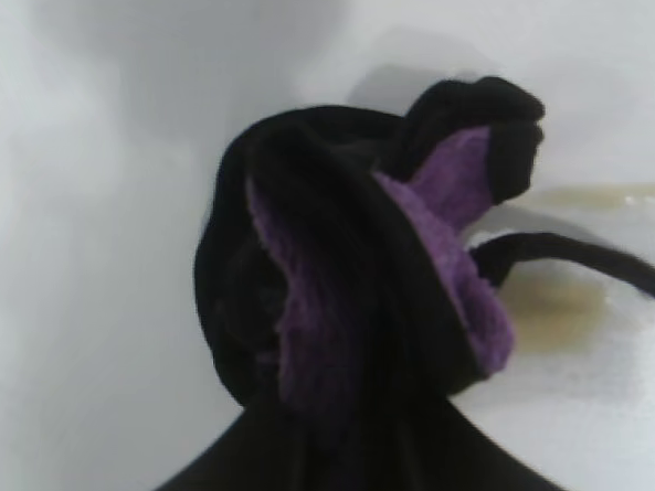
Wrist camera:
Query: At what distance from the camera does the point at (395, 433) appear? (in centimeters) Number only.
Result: 8.2
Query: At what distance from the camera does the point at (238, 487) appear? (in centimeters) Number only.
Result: 6.8
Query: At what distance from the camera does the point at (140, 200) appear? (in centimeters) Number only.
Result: 16.3
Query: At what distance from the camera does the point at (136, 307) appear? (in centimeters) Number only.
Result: 16.6
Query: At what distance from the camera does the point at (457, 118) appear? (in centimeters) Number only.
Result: 13.3
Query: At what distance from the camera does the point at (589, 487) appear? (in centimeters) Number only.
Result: 14.0
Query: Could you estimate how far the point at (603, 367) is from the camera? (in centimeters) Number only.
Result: 13.7
